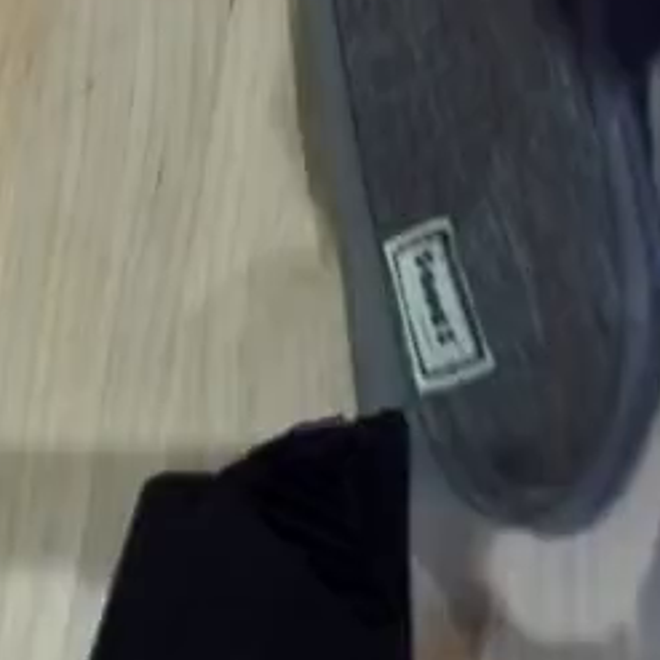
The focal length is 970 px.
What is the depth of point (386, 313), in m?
0.255
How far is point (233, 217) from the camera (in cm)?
26.4
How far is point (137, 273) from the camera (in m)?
0.257
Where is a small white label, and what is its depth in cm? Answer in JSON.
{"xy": [442, 330], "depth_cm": 21.9}
